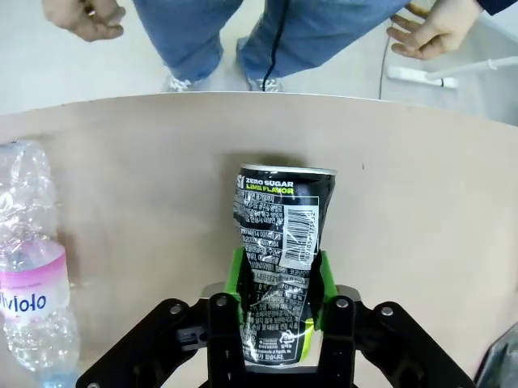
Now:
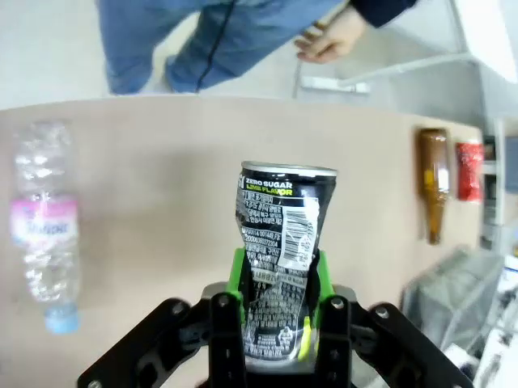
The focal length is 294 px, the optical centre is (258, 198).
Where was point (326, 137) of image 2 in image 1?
[440, 164]
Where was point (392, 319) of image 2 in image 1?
on the gripper
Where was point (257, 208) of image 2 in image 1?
moved
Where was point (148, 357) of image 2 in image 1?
on the gripper
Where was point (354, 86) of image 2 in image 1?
[441, 80]
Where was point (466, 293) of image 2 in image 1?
out of view
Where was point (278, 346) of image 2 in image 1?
moved
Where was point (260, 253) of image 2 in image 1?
moved
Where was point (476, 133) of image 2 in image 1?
out of view
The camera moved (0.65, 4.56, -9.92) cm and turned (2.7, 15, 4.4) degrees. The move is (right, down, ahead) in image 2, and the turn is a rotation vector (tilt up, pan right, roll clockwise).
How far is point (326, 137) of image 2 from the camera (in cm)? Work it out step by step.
Match in image 1: (440, 164)
Lens distortion: too large to triangulate
Estimated depth: about 33.6 cm
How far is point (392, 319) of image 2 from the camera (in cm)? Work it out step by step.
Match in image 1: it moves with the camera, so can't triangulate
Estimated depth: about 9.7 cm
